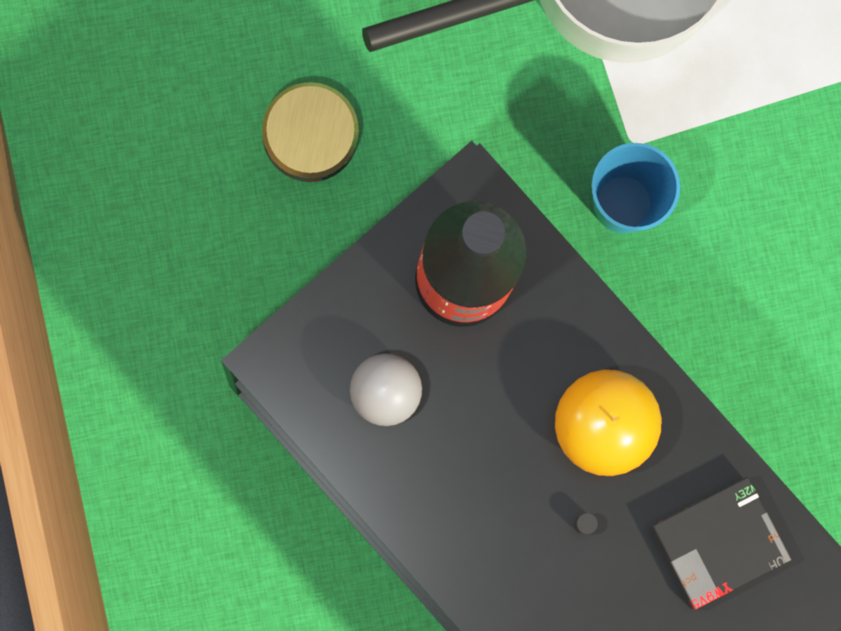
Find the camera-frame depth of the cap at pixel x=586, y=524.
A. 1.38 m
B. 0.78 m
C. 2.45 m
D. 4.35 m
C
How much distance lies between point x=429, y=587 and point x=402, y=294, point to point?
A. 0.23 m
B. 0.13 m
A
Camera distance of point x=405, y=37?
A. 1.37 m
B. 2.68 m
B
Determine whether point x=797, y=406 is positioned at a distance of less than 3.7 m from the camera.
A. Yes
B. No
A
